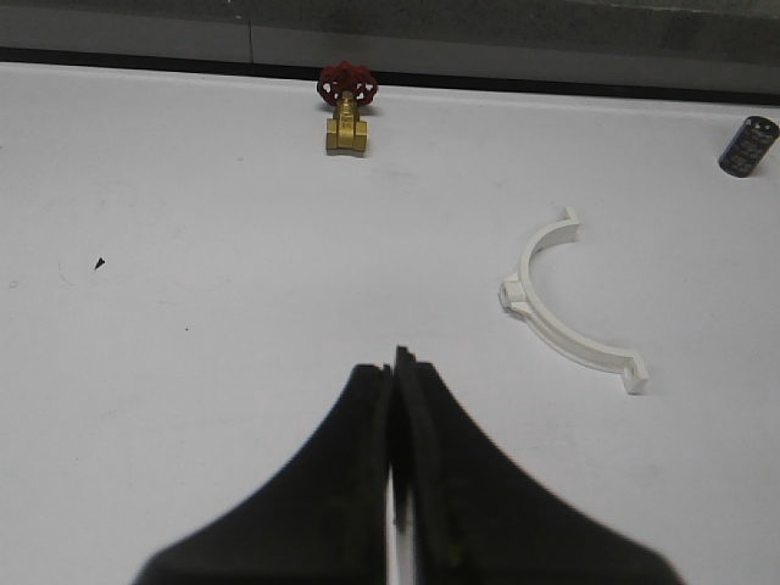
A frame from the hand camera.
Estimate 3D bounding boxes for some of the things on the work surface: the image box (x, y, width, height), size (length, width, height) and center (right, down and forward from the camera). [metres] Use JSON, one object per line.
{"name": "white curved plastic part", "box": [500, 207, 148, 187], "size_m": [0.141, 0.075, 0.020], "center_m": [0.113, 0.006, 0.414]}

